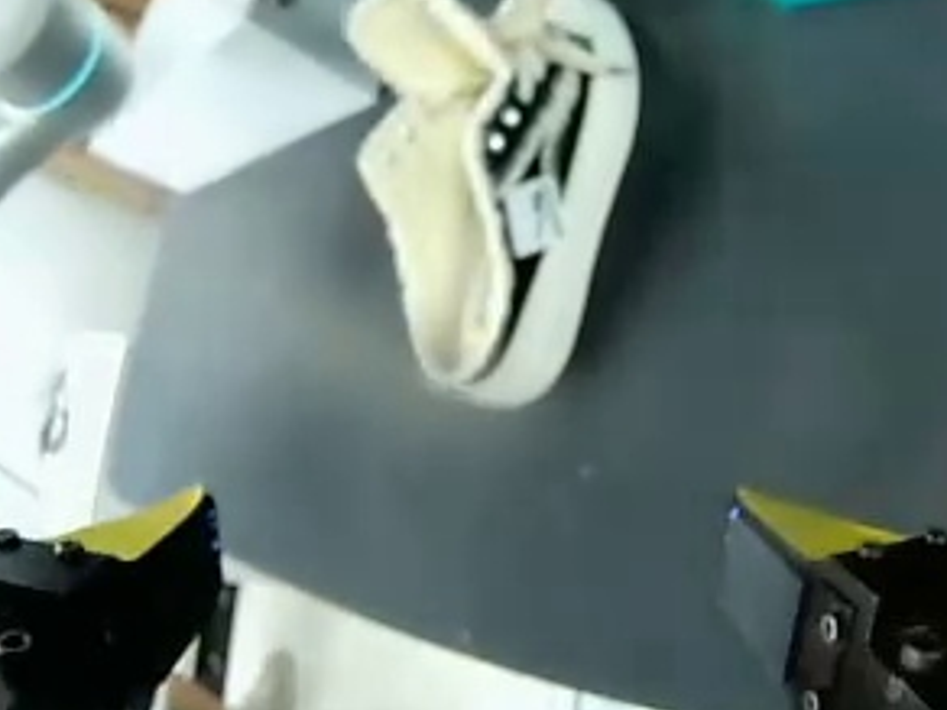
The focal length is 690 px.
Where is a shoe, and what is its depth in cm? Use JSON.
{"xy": [491, 166], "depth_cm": 32.3}
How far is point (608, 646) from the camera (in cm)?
28.2
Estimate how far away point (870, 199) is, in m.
0.274
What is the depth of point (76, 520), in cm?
110.1
